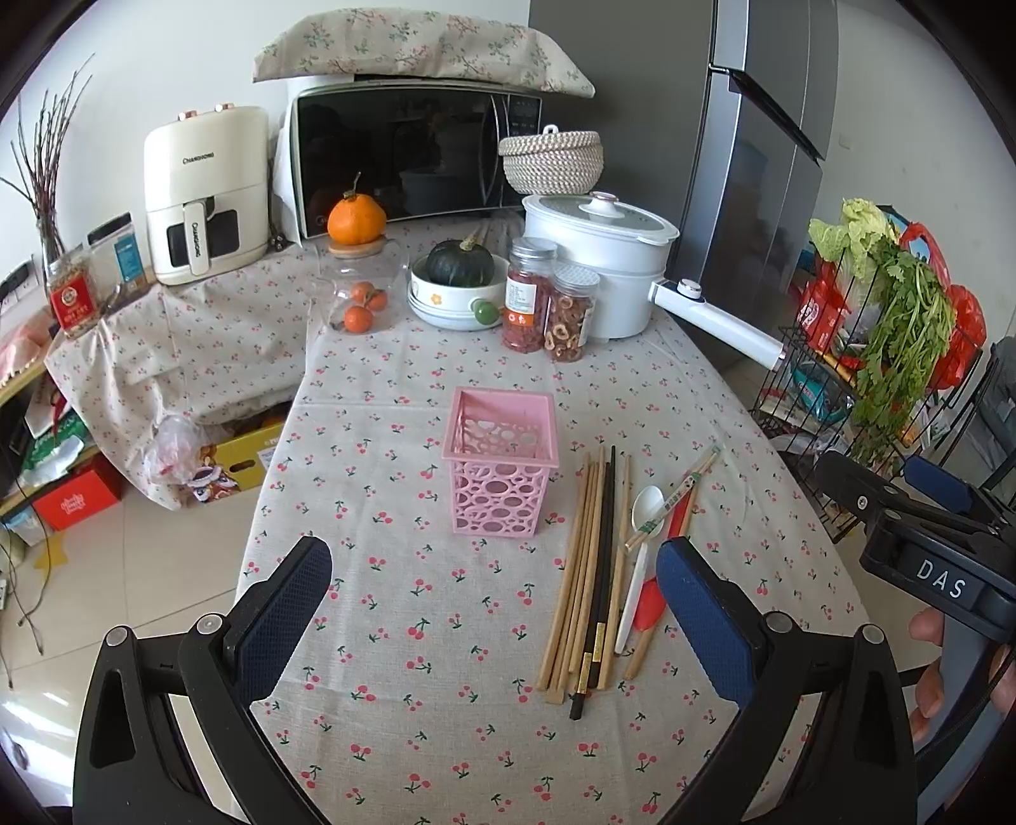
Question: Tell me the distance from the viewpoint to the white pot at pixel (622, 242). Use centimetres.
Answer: about 43.1 cm

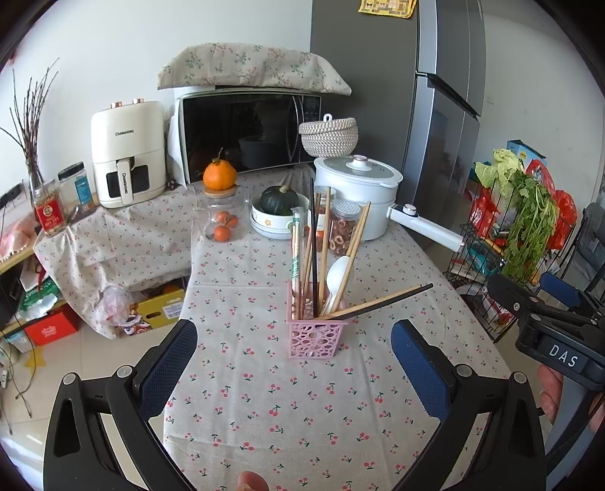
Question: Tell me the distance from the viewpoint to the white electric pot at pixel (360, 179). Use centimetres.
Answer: about 48.0 cm

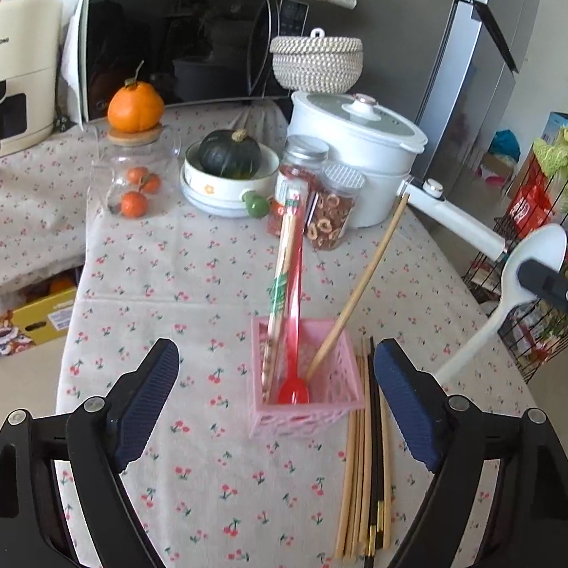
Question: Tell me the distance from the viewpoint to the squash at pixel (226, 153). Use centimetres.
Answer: about 41.1 cm

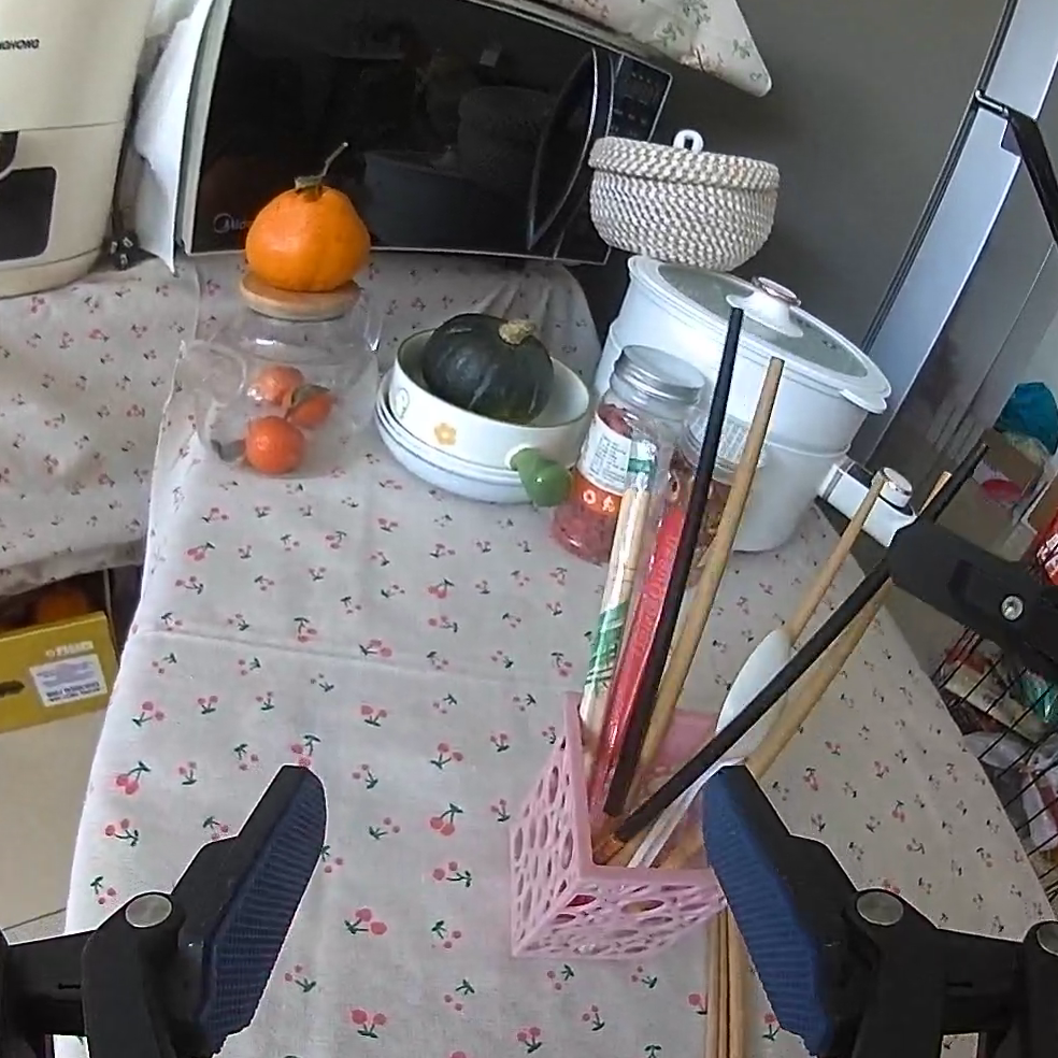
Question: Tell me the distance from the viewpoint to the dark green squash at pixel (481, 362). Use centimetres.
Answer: about 43.7 cm

